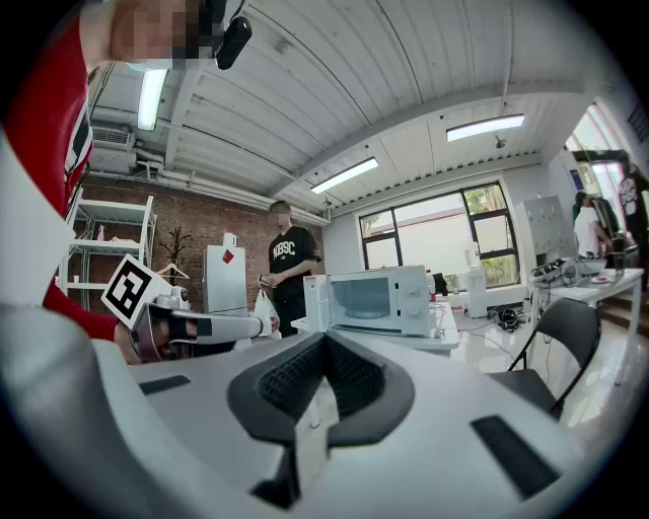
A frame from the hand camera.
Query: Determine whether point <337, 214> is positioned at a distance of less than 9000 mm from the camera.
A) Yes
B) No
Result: A) Yes
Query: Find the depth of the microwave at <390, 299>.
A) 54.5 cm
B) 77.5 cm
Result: A) 54.5 cm
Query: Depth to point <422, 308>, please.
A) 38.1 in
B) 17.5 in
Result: B) 17.5 in
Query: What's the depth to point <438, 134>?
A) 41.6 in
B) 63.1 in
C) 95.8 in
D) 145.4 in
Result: B) 63.1 in
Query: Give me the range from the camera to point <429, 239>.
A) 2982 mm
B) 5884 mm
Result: A) 2982 mm
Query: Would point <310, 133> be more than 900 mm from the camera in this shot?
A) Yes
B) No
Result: A) Yes
